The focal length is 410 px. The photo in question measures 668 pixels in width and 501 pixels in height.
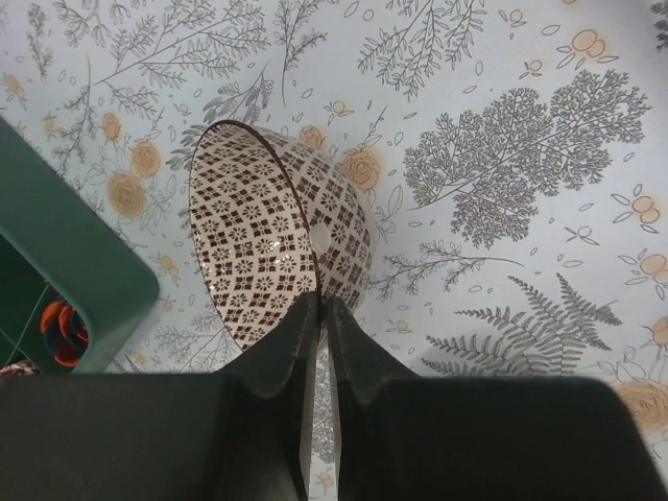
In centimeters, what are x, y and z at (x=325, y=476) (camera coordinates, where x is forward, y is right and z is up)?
(37.2, -0.1, -20.3)

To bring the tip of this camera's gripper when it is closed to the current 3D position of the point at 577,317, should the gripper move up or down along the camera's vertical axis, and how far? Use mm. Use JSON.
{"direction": "down", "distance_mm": 22}

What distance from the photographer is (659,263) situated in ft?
0.768

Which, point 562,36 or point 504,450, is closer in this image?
point 504,450

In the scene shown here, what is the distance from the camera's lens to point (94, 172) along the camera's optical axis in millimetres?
349

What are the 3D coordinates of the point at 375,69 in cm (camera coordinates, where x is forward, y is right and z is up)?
(25.1, 3.0, 11.4)

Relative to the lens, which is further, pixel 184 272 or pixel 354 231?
pixel 184 272

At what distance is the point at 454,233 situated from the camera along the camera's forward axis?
26.6 centimetres

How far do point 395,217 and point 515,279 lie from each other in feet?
0.285

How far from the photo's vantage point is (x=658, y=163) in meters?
0.220

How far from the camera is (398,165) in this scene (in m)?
0.265

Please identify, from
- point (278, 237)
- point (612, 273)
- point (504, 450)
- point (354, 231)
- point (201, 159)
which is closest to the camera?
point (504, 450)

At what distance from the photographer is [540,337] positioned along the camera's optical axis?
10.61 inches

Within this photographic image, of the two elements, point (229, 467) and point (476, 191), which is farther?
point (476, 191)

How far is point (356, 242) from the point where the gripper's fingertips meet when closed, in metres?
0.028

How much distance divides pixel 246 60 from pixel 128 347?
11.61 inches

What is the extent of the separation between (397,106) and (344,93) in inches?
1.37

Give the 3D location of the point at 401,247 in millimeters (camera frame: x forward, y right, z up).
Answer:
(281, 52, 4)

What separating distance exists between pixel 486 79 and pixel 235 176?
155 mm

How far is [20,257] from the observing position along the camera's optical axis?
367mm

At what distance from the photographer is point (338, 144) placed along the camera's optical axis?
0.273m

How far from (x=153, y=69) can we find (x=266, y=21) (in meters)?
0.097

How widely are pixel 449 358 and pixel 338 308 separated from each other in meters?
0.197

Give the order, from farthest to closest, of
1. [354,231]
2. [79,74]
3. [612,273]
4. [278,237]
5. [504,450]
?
1. [79,74]
2. [612,273]
3. [278,237]
4. [354,231]
5. [504,450]

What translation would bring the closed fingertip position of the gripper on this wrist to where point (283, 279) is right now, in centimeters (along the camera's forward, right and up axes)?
(5.6, -2.0, 0.6)

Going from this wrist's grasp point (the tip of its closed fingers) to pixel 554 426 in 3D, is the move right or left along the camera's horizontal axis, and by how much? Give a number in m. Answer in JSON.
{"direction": "right", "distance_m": 0.019}

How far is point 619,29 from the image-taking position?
20.8 centimetres
